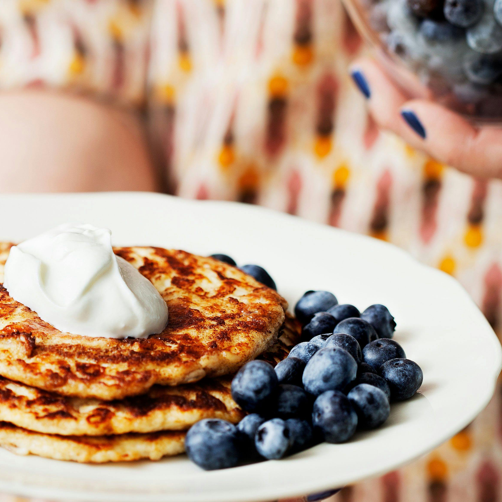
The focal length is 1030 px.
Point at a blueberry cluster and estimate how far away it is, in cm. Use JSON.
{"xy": [312, 386], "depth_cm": 27.7}
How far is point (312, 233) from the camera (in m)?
0.384
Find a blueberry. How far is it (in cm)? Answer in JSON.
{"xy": [329, 370], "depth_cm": 27.5}
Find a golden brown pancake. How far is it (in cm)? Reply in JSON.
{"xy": [94, 363], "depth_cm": 27.5}
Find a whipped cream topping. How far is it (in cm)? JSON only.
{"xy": [83, 285], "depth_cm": 29.0}
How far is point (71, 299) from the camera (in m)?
0.289
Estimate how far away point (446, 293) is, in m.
0.335
